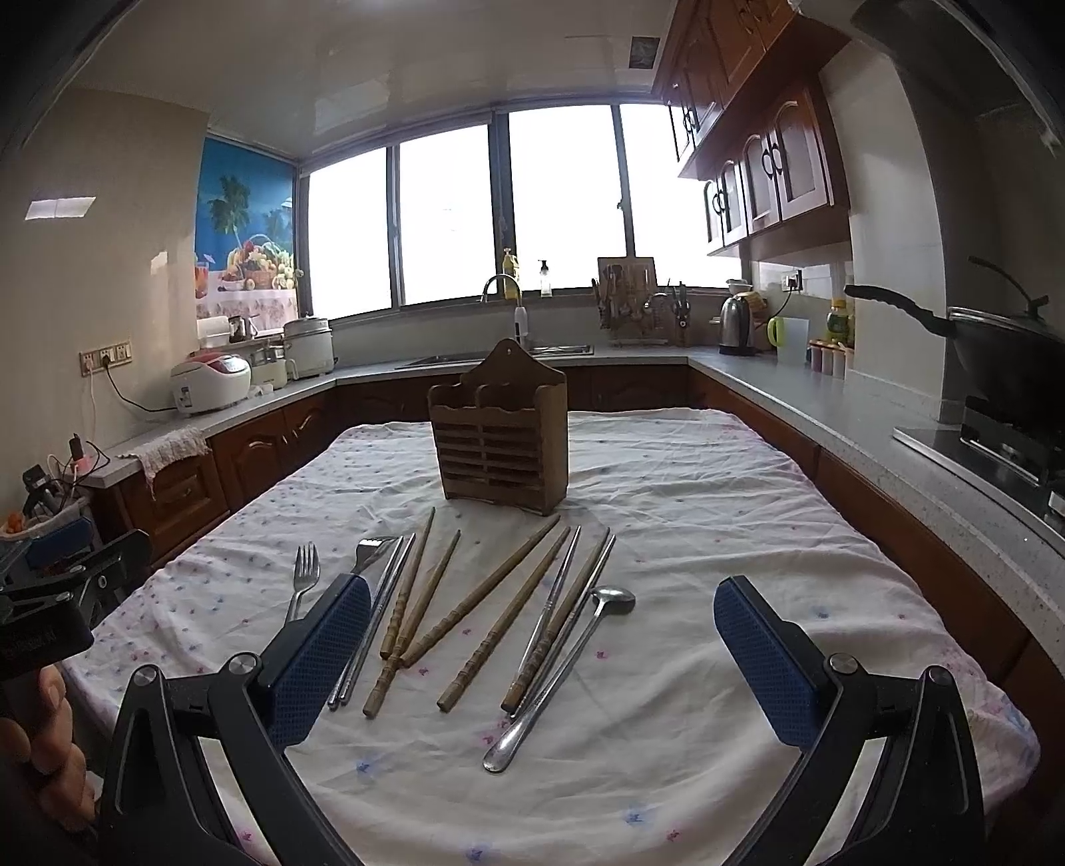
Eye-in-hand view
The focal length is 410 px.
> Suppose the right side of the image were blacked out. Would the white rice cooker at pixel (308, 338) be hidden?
No.
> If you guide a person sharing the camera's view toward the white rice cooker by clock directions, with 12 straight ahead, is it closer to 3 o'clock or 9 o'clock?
9 o'clock.
